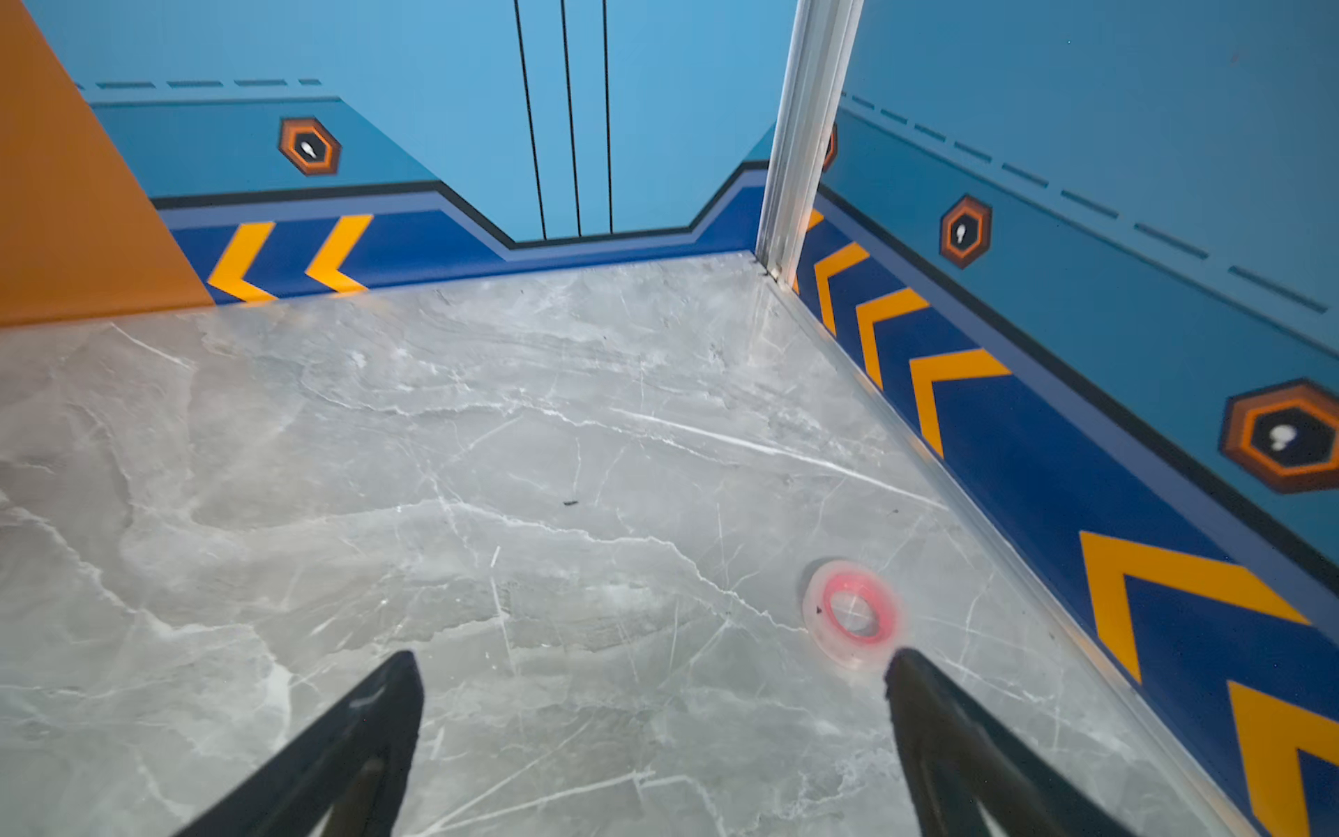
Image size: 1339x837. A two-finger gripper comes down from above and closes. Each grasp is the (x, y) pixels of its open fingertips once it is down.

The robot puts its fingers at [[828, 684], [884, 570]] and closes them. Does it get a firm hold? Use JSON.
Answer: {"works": true}

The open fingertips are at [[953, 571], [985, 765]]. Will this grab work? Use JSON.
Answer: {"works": false, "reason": "misses"}

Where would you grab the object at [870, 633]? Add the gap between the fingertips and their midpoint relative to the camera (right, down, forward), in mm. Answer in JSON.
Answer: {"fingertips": [[852, 714], [858, 542]], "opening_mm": 88, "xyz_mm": [102, 99, 243]}

